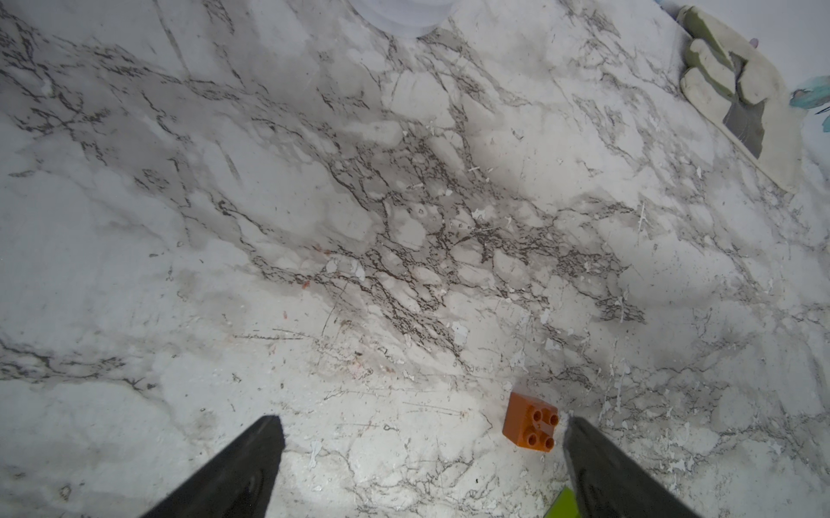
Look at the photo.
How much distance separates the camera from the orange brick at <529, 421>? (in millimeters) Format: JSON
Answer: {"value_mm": 215}
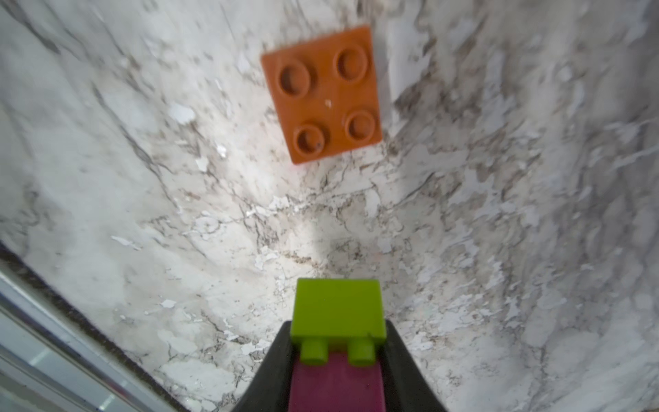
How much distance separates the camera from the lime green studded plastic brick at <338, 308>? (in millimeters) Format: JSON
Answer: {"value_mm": 81}
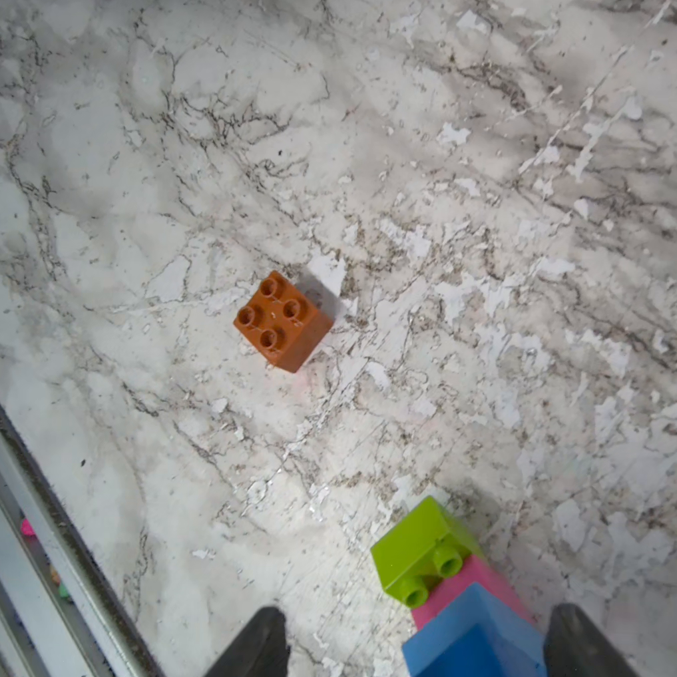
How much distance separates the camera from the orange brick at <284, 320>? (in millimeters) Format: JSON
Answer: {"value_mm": 206}
